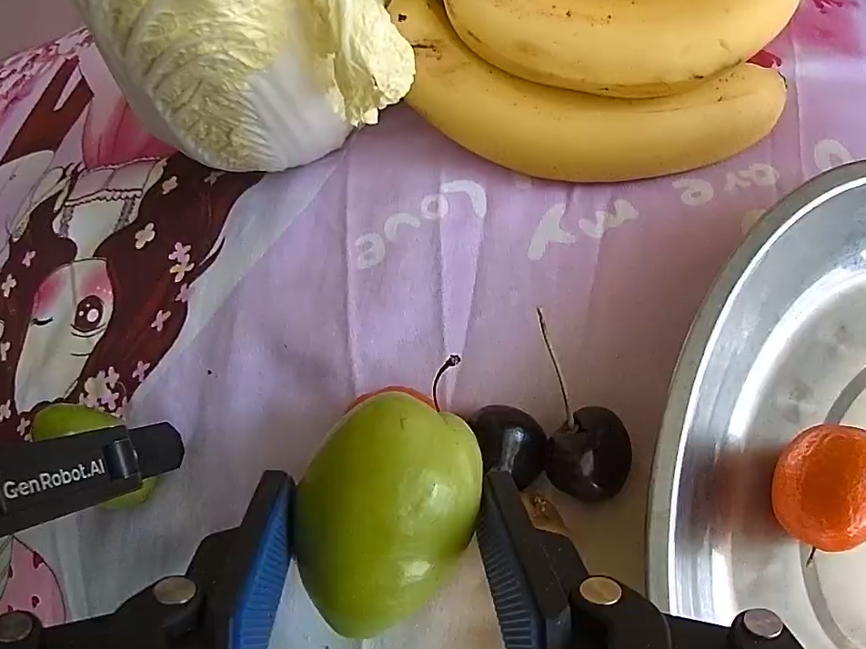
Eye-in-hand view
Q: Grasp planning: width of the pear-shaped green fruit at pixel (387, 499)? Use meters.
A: about 0.036 meters
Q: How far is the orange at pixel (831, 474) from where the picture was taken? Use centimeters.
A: about 10.9 centimeters
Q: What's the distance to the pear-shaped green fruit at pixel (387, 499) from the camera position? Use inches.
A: about 4.2 inches
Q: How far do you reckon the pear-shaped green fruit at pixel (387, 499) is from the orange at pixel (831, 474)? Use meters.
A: about 0.119 meters
